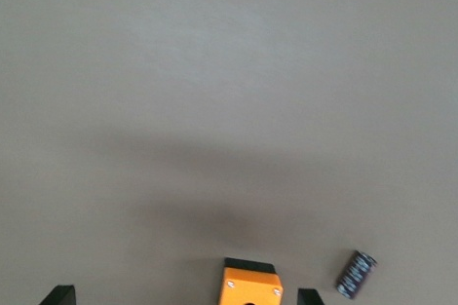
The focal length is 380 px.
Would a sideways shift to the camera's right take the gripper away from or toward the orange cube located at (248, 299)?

Toward

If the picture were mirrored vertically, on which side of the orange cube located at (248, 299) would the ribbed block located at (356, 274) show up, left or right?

Right

